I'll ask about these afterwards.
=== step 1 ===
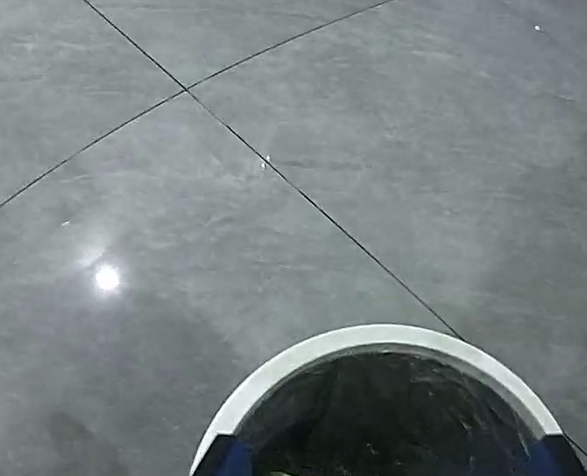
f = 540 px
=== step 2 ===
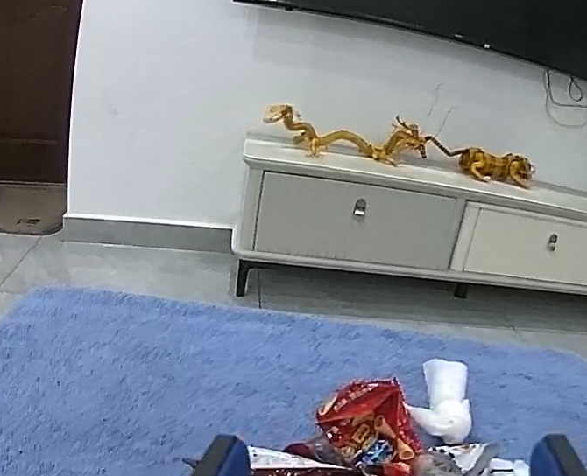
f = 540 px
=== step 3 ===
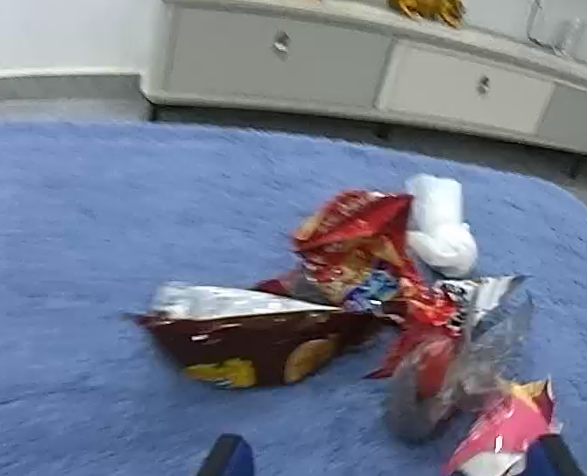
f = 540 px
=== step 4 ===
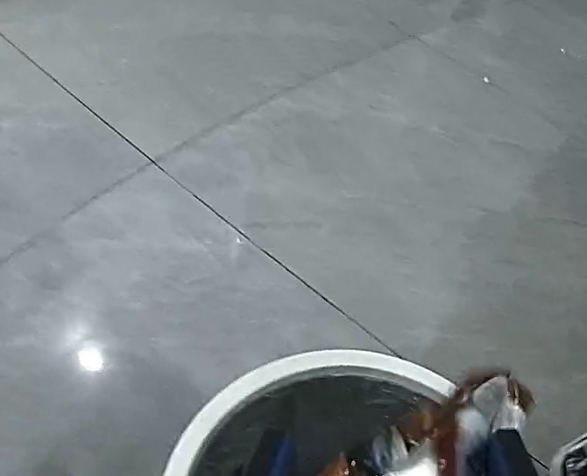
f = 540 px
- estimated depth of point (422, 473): 12 cm
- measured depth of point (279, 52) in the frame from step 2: 158 cm
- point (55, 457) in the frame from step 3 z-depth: 18 cm
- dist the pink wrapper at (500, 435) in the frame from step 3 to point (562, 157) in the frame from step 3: 210 cm
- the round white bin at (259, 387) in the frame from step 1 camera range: 29 cm
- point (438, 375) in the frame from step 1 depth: 33 cm
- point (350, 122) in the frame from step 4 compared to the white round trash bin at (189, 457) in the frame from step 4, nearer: the white round trash bin at (189, 457) in the frame from step 4
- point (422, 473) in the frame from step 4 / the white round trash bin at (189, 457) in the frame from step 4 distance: 21 cm
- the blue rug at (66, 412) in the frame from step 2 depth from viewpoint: 35 cm
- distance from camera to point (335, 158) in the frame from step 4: 90 cm
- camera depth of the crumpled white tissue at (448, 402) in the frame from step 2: 36 cm
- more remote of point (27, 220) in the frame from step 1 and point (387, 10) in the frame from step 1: point (387, 10) in the frame from step 1
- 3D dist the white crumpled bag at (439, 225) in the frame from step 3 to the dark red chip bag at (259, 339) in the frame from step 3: 15 cm
